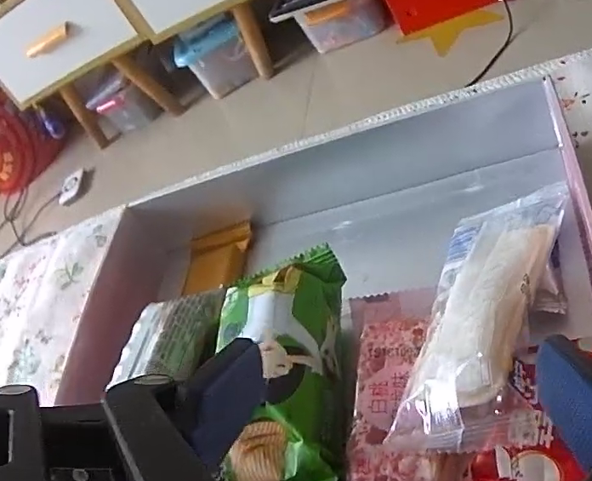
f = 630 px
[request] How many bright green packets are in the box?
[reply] Just one
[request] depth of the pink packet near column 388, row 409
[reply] About 22.2 centimetres
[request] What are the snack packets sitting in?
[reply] They are in an open, shallow box with a pale grey inside.
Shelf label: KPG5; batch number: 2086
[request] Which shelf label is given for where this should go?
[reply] KPG5
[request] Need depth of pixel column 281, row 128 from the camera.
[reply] About 108.6 centimetres
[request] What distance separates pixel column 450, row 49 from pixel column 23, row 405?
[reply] About 98.8 centimetres
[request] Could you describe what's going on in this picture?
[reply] A gripper with dark blue pads is reaching over an open box of wrapped snacks in various colours. The box rests on a floral cloth. Behind it are a tiled floor, white furniture with wooden legs and some plastic storage bins.
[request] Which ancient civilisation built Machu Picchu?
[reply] The Inca
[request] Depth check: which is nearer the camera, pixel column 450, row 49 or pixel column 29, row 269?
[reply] Pixel column 29, row 269
